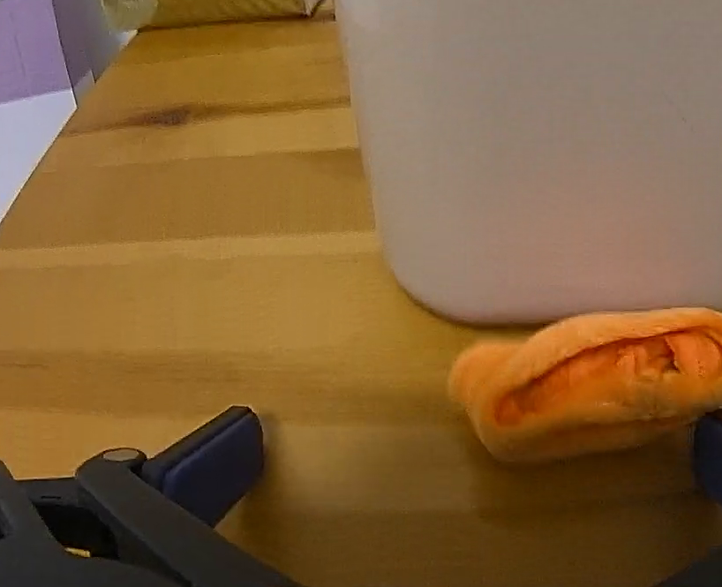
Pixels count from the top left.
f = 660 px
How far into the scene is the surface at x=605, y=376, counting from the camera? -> 5.2 inches.
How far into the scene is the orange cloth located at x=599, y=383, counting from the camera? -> 5.2 inches.
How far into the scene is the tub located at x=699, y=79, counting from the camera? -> 4.0 inches.
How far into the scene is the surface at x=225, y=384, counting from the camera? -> 6.9 inches.
